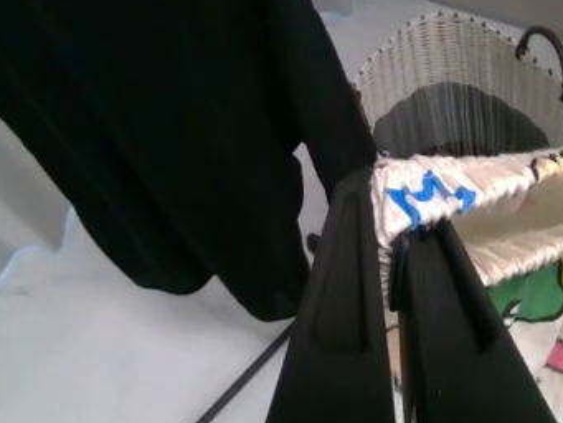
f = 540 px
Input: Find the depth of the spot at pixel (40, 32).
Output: 426 millimetres
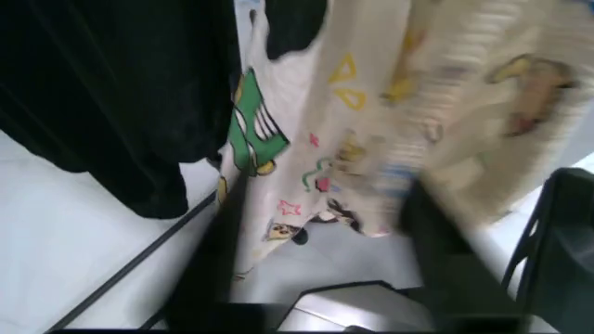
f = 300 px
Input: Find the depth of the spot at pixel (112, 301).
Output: 713 millimetres
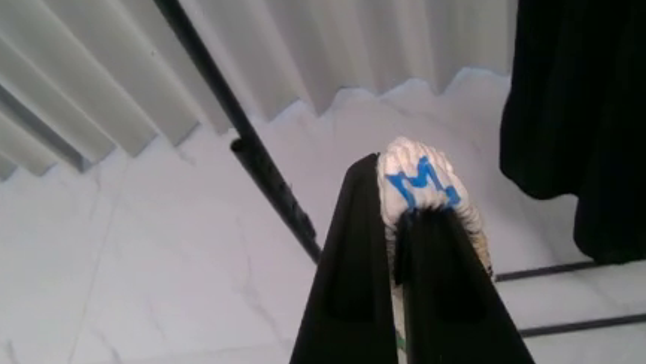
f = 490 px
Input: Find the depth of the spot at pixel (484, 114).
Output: 1454 millimetres
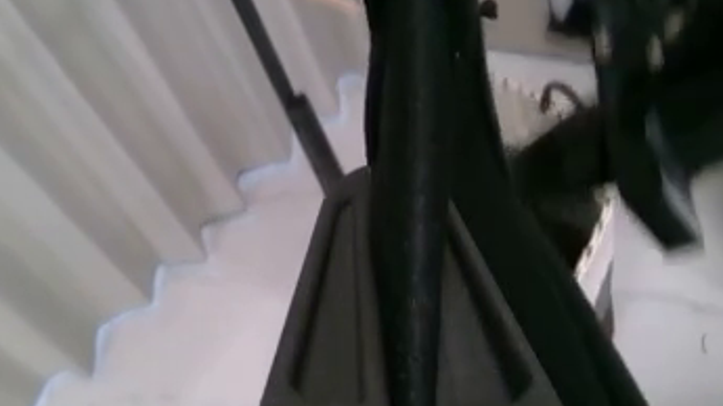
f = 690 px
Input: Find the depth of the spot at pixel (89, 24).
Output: 1326 millimetres
